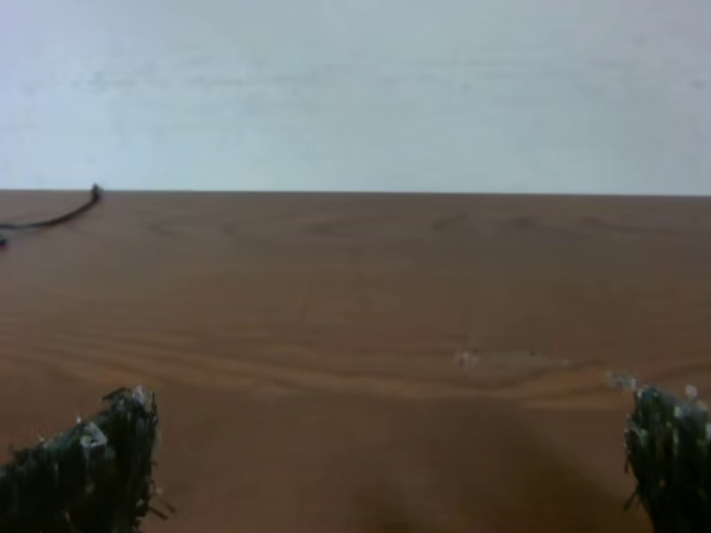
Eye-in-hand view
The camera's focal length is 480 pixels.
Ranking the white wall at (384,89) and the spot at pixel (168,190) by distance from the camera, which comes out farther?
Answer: The spot at pixel (168,190).
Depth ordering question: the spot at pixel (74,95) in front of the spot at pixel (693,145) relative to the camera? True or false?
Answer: False.
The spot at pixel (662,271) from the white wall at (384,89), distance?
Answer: 34 centimeters.
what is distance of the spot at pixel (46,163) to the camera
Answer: 67 centimeters.
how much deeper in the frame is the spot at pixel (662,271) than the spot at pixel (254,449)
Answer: 13 centimeters.
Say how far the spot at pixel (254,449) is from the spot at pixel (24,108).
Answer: 59 centimeters.
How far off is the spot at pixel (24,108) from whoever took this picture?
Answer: 63 centimeters.
